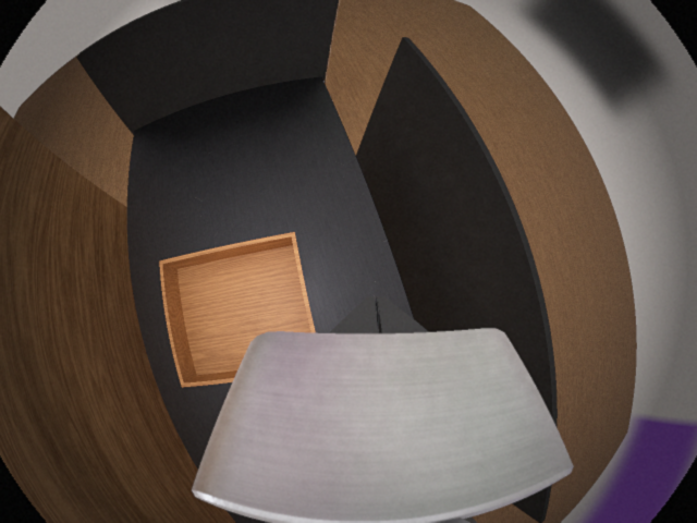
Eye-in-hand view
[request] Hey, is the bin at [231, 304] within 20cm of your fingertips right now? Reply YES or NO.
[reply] NO
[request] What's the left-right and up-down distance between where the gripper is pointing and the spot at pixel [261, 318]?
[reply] left by 17.1cm and down by 18.7cm
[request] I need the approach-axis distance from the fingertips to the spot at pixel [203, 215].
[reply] 29.2cm
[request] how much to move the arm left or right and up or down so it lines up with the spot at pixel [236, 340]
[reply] left by 21.5cm and down by 21.5cm
